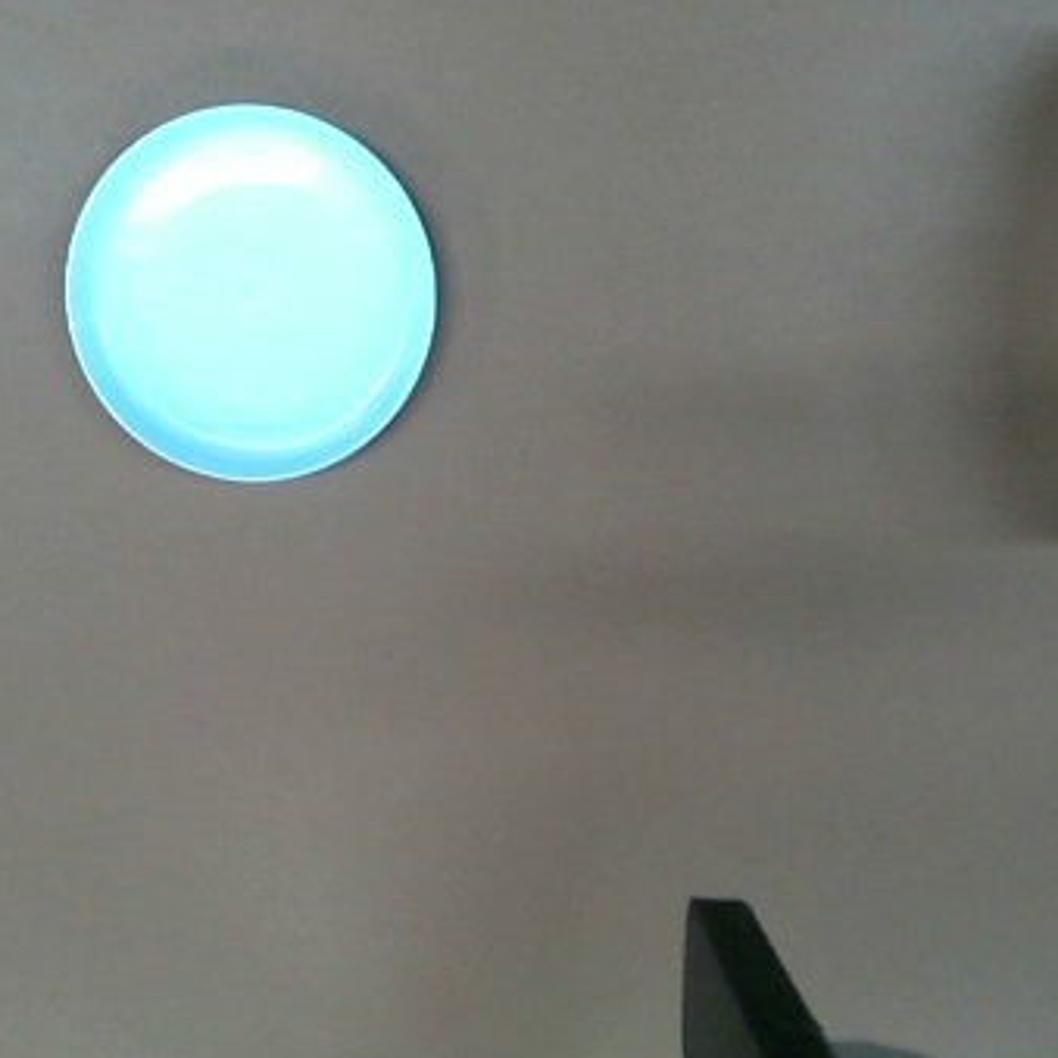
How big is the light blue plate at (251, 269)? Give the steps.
Actual size: about 18.3 cm
Edges: (251, 107), (251, 479)
Apparent size = 479 - 107 = 372 px
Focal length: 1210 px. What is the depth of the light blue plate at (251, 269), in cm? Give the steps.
Depth = focal length * actual size / apparent size = 1210 * 18.3 / 372 = 59.5 cm
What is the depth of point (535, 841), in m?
0.681
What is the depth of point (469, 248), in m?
0.609
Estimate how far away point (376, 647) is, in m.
0.659
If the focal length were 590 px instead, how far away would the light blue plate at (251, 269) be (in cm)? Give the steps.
Depth = focal length * actual size / apparent size = 590 * 18.3 / 372 = 29.0 cm
